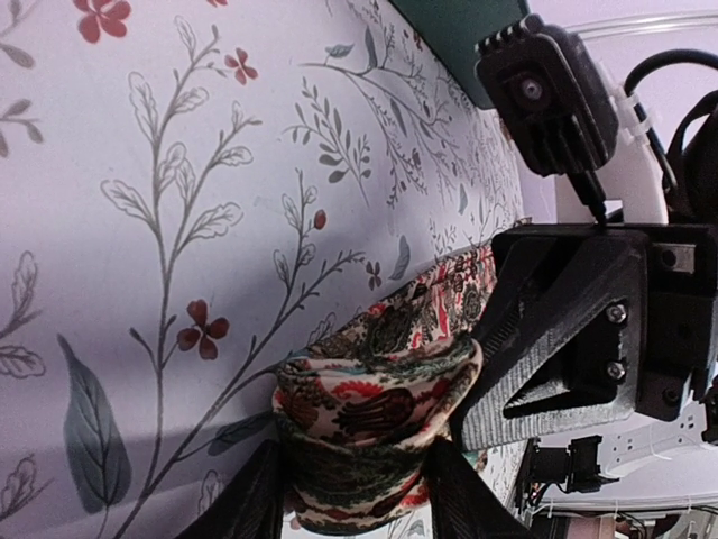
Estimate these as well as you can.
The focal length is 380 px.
Query: Report the depth value at the small roll located at [370, 404].
(a) 8cm
(b) 13cm
(c) 5cm
Result: a
Query: please estimate depth for the spot at pixel [129, 240]
(a) 12cm
(b) 4cm
(c) 7cm
Result: c
Query: depth from camera for the spot at pixel [240, 396]
(a) 36cm
(b) 23cm
(c) 9cm
(d) 14cm
Result: c
Query: Tell me how far into the scene the spot at pixel [167, 78] sits, measured from the camera.
(a) 16cm
(b) 11cm
(c) 8cm
(d) 5cm
Result: c
Query: From the spot at pixel [334, 297], how far is the small roll located at [370, 404]?
(a) 17cm
(b) 5cm
(c) 10cm
Result: b
